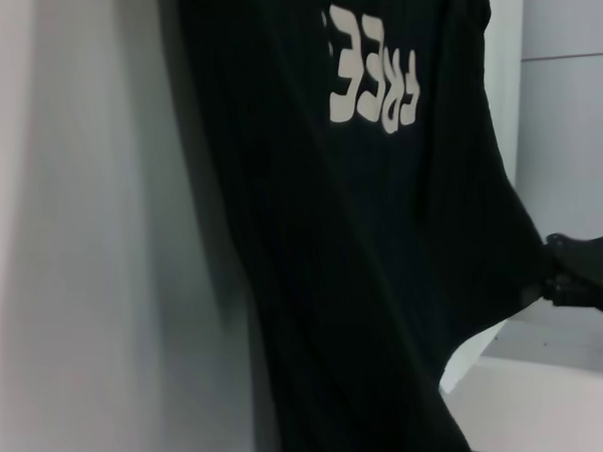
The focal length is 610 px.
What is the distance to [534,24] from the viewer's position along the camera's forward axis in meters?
0.890

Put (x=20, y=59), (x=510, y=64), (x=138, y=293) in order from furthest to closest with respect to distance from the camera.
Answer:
(x=510, y=64)
(x=138, y=293)
(x=20, y=59)

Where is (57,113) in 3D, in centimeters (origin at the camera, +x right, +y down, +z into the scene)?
(-6.0, -2.8, 15.2)

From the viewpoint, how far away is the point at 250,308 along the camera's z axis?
0.235m

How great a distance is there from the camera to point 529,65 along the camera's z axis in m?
0.898

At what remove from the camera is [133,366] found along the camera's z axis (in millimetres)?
179

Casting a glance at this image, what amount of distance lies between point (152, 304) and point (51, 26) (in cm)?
8.2

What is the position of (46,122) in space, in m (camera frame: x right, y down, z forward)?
(-0.062, -0.025, 0.149)

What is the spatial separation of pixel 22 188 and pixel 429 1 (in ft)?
1.084

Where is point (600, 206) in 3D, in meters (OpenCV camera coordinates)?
(0.423, -0.027, 0.880)

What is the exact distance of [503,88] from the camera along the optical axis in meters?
0.760

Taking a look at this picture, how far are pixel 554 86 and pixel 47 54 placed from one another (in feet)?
2.835

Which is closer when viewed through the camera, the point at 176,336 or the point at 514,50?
the point at 176,336

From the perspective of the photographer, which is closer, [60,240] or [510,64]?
[60,240]

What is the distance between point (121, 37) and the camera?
0.171 m

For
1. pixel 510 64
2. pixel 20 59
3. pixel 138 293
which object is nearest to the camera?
pixel 20 59

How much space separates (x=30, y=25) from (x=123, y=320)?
0.081m

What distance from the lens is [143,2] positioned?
178 millimetres

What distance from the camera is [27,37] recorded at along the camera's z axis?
144 mm

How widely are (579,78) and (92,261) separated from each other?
86.4 cm

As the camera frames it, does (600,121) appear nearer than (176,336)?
No

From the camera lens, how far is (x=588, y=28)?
86.1 centimetres
